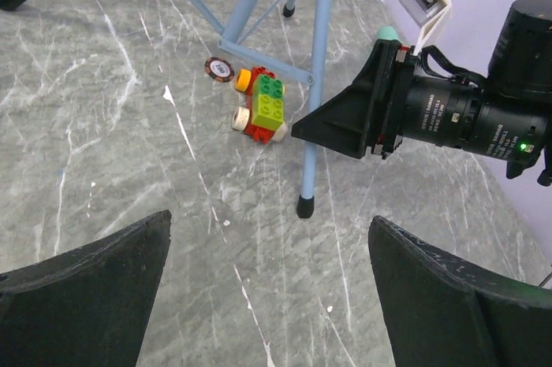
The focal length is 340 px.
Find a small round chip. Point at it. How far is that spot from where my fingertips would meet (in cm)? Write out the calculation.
Where the fingertips would meet: pixel (268, 220), depth ≈ 14.9 cm
Small round chip: pixel (219, 69), depth ≈ 44.0 cm
Forward = object depth - fingertip depth = 44.0 - 14.9 = 29.1 cm
Right of the fingertips ≈ -7.5 cm
Down from the fingertips ≈ -16.1 cm
Total distance = √(forward² + right² + down²) = √(29.1² + (-7.5)² + (-16.1)²) = 34.1 cm
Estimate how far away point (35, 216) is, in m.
0.270
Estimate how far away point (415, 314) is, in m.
0.095
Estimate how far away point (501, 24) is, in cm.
66.2
